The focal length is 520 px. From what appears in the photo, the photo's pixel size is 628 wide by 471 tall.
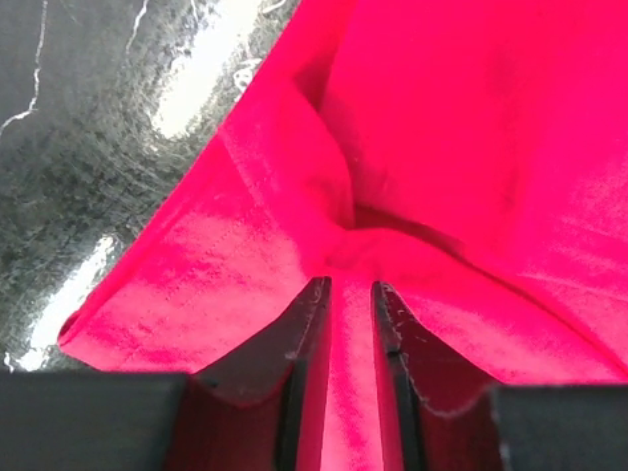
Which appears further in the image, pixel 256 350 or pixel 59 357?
pixel 59 357

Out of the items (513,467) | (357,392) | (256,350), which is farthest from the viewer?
(357,392)

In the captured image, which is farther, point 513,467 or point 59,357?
point 59,357

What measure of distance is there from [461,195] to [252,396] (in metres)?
0.093

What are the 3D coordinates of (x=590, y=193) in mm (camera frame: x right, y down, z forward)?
(77, -12, 138)

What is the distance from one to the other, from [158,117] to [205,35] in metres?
0.029

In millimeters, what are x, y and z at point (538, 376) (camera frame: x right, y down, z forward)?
(78, 49, 173)

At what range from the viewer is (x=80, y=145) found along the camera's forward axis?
0.541 feet

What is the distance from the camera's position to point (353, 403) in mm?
187

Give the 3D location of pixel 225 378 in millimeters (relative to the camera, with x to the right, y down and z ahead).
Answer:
(-13, 22, 81)

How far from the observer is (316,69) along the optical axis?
137 mm

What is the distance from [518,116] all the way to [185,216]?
10.3 centimetres

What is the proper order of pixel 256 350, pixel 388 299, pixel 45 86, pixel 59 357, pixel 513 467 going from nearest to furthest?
pixel 513 467, pixel 256 350, pixel 388 299, pixel 45 86, pixel 59 357

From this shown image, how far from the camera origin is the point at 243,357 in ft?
0.300

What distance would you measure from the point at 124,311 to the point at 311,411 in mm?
108

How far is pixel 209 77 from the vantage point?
14.8cm

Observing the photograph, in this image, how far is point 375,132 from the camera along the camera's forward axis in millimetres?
142

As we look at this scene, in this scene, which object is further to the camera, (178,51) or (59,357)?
(59,357)

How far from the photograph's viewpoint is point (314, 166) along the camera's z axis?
5.42 inches

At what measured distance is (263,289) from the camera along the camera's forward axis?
178mm

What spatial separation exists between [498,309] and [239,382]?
4.14 inches

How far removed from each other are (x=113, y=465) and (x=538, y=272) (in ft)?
0.453

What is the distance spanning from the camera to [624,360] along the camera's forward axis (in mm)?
165
